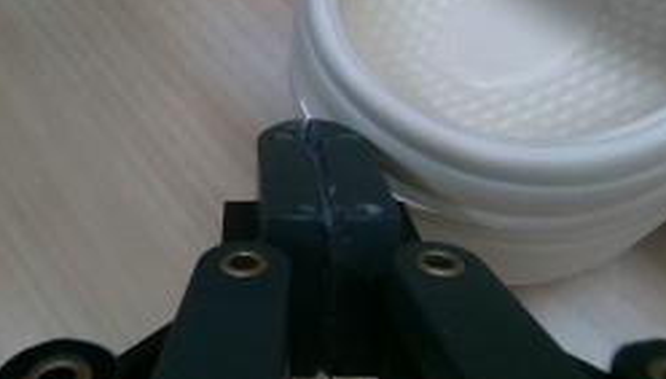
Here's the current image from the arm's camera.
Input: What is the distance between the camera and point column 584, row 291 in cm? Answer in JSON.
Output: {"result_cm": 14.2}
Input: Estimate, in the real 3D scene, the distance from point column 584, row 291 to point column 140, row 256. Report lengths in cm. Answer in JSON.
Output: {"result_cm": 10.8}
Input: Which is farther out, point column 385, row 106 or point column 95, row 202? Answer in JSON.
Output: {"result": "point column 95, row 202"}
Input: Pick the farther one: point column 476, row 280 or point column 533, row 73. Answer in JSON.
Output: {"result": "point column 533, row 73"}
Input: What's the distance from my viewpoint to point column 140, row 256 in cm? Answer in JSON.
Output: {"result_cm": 15.2}
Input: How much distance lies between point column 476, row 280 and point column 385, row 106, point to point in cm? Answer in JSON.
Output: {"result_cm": 3.5}
